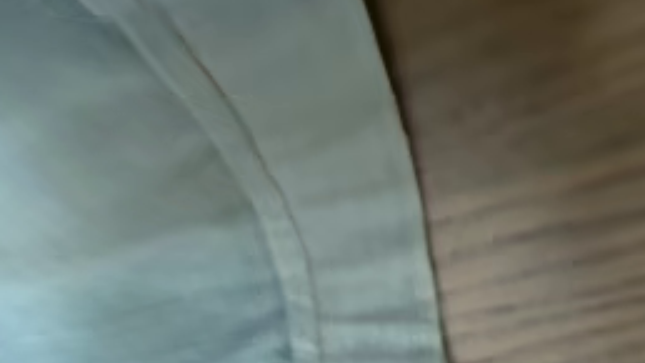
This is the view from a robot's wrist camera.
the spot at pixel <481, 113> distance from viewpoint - 15.5 cm
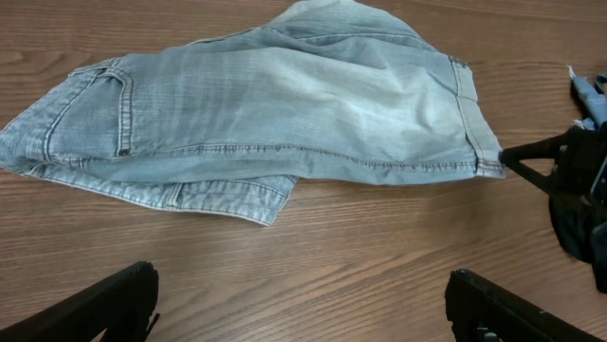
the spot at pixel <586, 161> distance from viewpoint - 26.4 cm
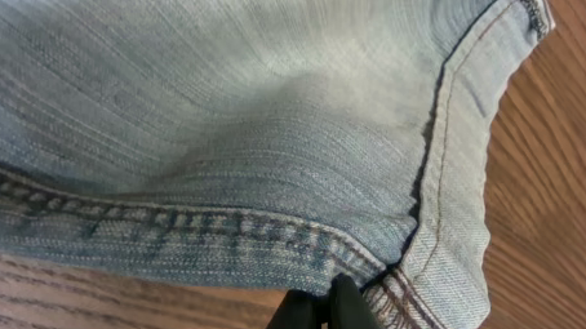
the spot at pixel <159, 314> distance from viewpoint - 16.0 cm
